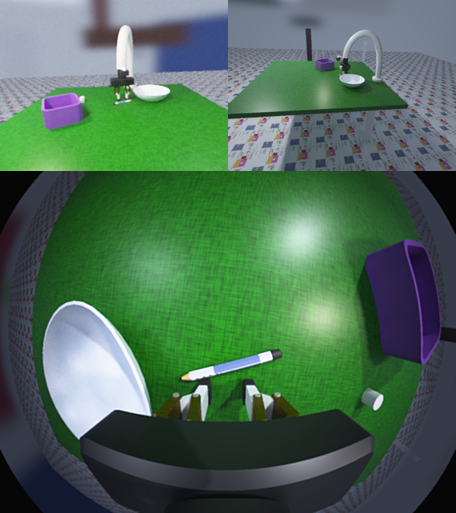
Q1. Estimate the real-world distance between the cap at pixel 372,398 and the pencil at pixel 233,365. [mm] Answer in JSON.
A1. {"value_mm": 199}

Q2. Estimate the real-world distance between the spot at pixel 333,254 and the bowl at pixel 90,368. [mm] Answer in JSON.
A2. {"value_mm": 333}

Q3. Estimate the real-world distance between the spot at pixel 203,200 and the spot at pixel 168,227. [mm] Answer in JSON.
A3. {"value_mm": 54}

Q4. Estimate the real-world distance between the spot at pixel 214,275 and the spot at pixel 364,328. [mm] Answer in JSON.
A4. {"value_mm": 193}

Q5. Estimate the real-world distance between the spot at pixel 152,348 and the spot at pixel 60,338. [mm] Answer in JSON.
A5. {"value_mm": 134}

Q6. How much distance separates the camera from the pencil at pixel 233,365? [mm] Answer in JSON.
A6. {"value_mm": 141}

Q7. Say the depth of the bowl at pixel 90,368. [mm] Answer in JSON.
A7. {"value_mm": 146}

